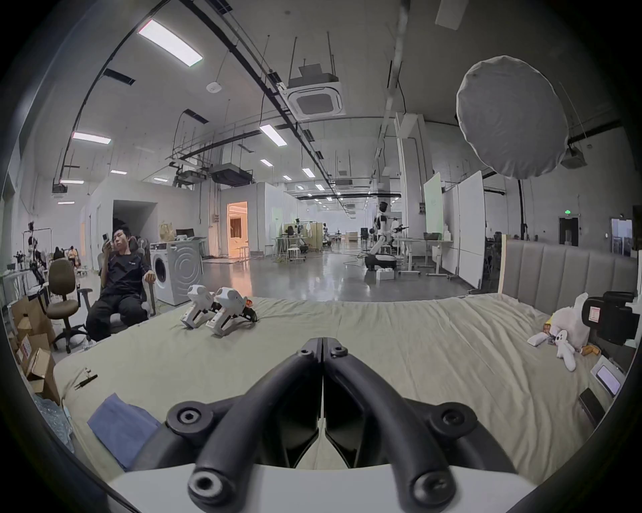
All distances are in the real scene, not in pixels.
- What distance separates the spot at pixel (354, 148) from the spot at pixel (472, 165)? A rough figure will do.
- 484 centimetres.
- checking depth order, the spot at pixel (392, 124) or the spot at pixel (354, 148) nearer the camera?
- The spot at pixel (392, 124).
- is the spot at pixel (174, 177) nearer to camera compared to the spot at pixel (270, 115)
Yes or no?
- No.
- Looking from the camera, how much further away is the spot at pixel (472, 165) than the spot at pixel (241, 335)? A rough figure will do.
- 461 centimetres.
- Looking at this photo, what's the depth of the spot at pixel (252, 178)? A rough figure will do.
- 682 centimetres.
